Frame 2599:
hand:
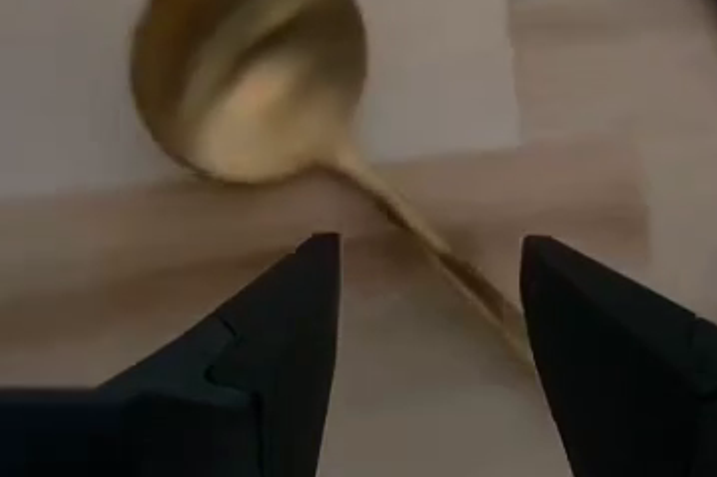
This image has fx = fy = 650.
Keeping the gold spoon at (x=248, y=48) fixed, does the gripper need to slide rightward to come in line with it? No.
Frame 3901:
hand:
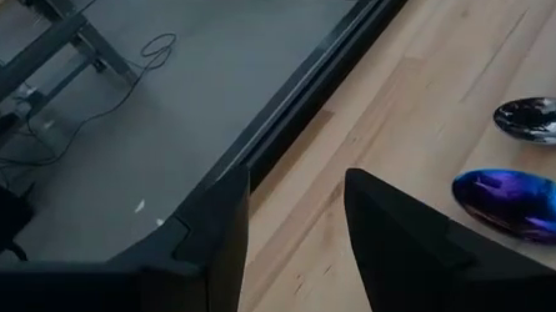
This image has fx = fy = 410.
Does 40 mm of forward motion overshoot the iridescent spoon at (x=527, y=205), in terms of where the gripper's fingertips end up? No.
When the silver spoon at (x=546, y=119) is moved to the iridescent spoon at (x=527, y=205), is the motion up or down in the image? Down.
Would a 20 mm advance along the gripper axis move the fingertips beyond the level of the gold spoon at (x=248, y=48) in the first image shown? Yes.
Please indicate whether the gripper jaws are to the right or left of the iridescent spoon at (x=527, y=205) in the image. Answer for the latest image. Left.
